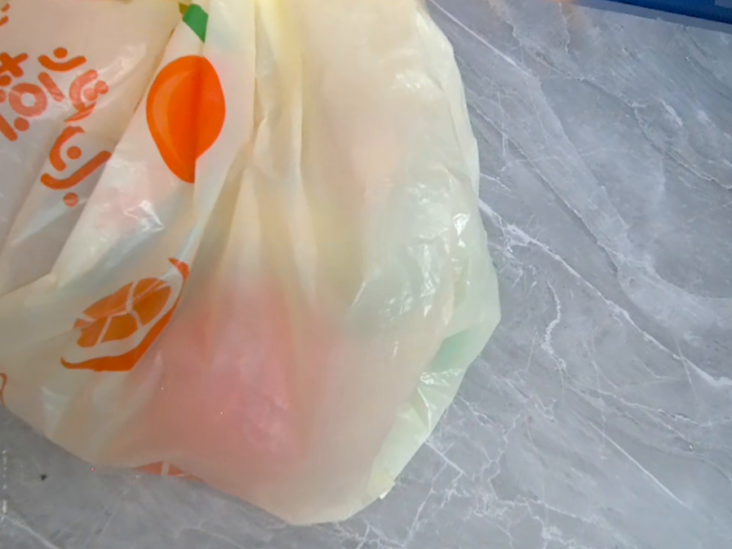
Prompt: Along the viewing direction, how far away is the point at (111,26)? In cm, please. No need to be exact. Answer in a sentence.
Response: From the viewpoint of this photo, the point at (111,26) is 21 cm away.

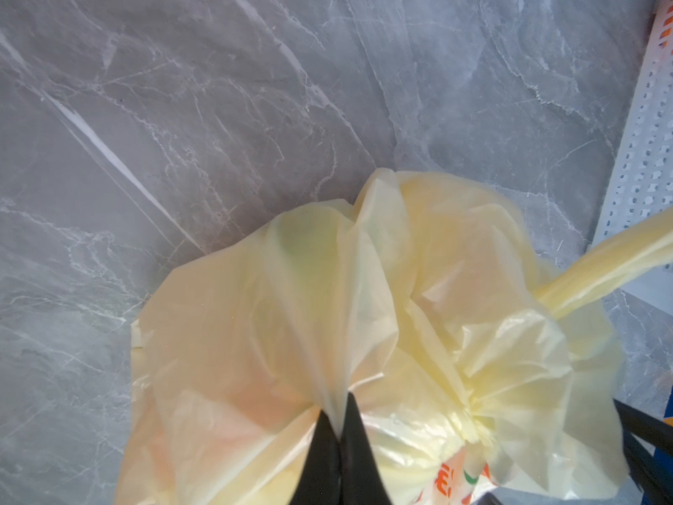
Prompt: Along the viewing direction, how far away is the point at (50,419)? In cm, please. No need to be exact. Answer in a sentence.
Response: From the viewpoint of this photo, the point at (50,419) is 19 cm away.

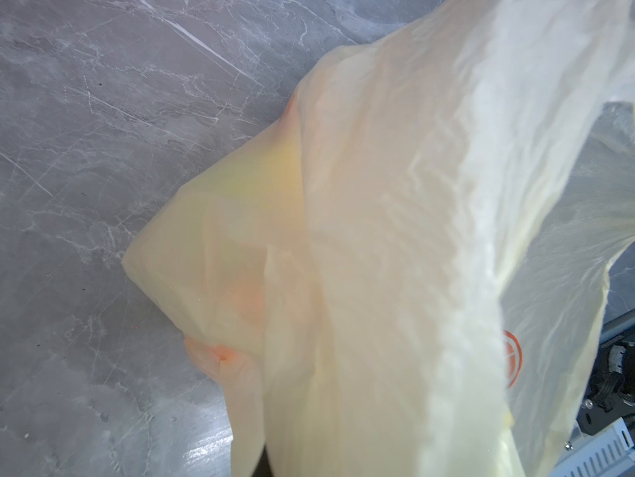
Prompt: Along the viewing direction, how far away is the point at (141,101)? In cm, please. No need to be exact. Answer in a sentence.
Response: From the viewpoint of this photo, the point at (141,101) is 27 cm away.

